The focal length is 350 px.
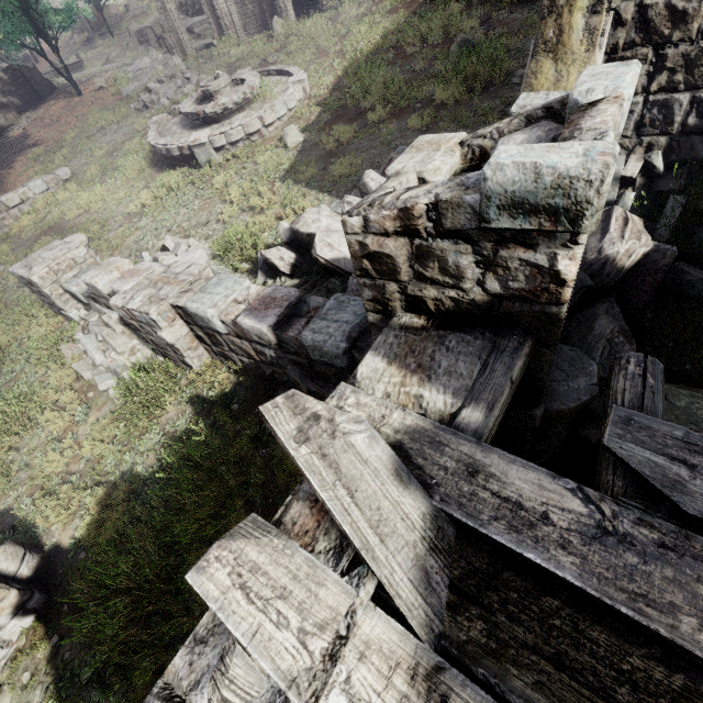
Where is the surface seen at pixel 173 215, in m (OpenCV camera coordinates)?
(-5.31, -4.03, 10.45)

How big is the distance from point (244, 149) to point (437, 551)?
12.8 meters

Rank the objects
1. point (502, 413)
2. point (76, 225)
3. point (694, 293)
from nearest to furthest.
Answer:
point (502, 413) < point (694, 293) < point (76, 225)

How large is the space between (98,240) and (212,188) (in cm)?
425

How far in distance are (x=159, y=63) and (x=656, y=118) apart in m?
28.1

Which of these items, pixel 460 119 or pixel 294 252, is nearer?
pixel 294 252

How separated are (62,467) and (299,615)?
7.11m

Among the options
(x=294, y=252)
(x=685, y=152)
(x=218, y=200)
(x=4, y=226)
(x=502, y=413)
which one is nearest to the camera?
(x=502, y=413)

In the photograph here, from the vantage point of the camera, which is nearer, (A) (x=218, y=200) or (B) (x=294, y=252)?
(B) (x=294, y=252)

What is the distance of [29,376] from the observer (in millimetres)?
8266

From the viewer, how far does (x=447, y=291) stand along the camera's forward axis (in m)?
2.16

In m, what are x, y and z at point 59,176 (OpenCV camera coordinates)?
(-12.90, -7.75, 15.55)

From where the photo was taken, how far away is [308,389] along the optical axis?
4.86m

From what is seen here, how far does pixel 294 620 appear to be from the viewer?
1321 mm

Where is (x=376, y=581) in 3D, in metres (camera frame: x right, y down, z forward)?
(0.10, 0.89, 1.35)

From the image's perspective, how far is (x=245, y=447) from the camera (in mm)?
5078

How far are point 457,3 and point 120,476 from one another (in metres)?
16.8

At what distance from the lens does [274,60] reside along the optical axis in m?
16.0

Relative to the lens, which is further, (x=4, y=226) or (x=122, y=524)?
(x=4, y=226)

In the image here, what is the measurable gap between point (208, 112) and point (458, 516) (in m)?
14.5

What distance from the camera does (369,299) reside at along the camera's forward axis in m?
2.55

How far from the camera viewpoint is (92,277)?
678 cm

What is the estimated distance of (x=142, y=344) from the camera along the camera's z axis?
23.5 ft
